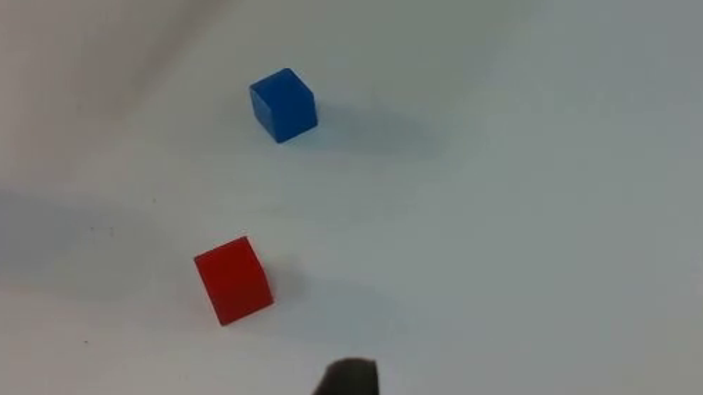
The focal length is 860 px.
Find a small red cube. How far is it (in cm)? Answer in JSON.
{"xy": [235, 279], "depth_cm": 43.9}
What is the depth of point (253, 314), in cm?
45.6
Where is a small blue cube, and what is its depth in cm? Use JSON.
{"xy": [283, 103], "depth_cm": 51.7}
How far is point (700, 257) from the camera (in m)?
0.469
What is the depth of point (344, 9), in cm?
61.8
